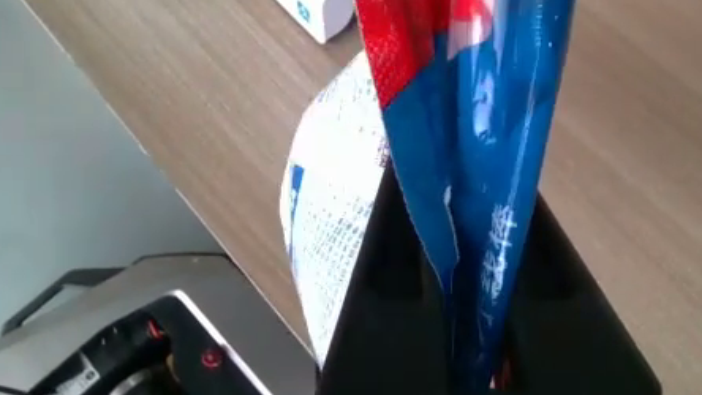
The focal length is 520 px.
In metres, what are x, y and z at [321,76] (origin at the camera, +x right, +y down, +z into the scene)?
(-0.023, -0.098, 0.418)

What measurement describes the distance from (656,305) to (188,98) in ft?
1.254

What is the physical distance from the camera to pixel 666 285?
35.1 cm

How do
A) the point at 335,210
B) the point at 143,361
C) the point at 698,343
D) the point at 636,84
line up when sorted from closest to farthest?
the point at 335,210 → the point at 698,343 → the point at 636,84 → the point at 143,361

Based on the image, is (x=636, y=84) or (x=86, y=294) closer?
(x=636, y=84)

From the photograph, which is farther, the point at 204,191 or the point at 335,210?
the point at 204,191

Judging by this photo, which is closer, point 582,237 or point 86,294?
point 582,237

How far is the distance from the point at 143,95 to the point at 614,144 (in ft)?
1.229

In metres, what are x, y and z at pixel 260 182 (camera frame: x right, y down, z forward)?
(-0.066, -0.012, 0.392)

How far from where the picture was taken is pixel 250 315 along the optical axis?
89.6 cm

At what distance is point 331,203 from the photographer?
0.470 feet

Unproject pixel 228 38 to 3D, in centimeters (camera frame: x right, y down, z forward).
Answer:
(-10.1, -13.3, 43.5)

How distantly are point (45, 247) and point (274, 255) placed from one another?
99.5cm

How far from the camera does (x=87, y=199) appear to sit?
1.198 metres

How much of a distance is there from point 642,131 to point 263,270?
311 mm

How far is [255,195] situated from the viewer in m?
0.389

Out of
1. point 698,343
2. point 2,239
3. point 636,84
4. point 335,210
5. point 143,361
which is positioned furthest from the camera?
point 2,239

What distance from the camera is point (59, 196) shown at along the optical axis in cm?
120.7

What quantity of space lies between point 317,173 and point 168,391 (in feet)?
2.740

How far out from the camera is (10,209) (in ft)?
3.950

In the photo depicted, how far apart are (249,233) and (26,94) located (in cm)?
119.0

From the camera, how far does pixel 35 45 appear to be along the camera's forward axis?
1.345 meters

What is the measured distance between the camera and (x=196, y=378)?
85.7 centimetres
